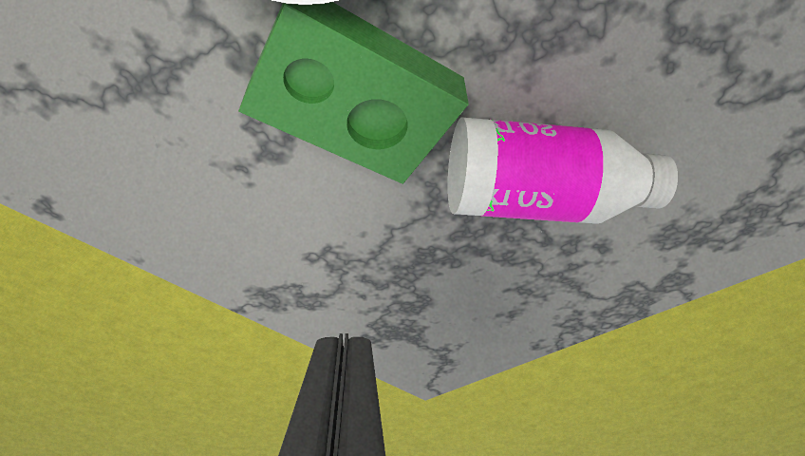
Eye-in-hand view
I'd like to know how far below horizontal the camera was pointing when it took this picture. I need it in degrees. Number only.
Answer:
42
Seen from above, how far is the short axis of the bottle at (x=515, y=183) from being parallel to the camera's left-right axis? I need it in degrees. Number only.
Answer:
83
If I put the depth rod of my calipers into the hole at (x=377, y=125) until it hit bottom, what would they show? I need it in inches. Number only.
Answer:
0.3
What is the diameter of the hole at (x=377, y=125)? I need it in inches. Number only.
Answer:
1.2
